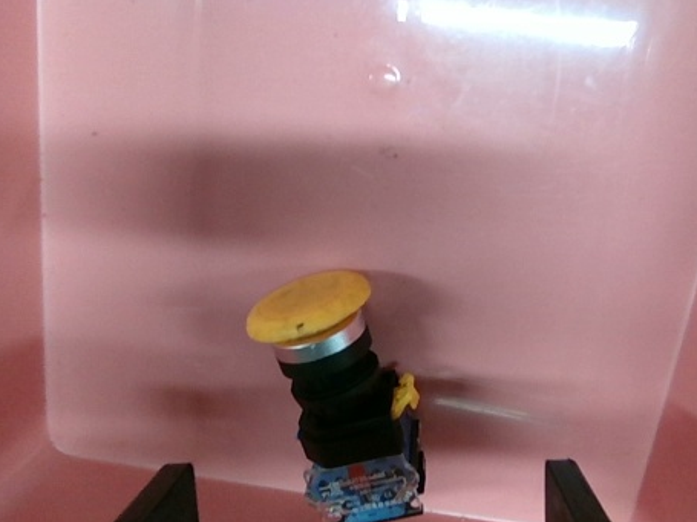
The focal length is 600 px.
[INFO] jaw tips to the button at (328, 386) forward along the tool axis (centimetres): 1.5
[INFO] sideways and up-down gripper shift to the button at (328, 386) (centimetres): 1.4 to the left, 2.0 up
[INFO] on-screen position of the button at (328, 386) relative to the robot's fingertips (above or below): above
